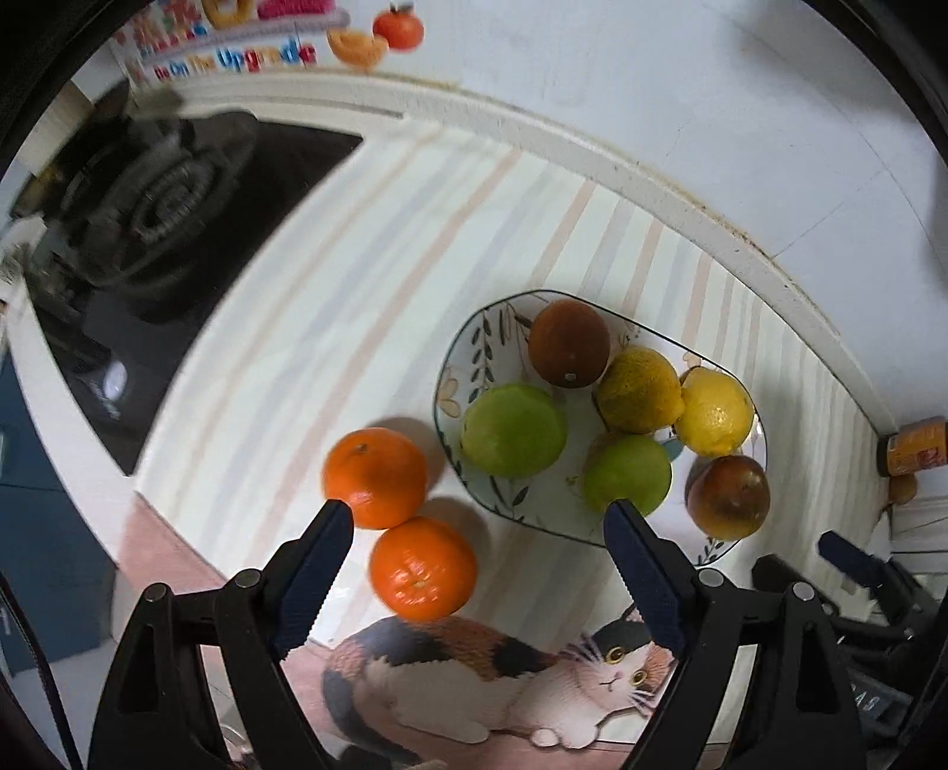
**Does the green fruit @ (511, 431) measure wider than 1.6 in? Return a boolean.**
True

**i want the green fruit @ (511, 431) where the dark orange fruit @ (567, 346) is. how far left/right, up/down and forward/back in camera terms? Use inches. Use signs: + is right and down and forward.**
[1.4, -1.9, 0.7]

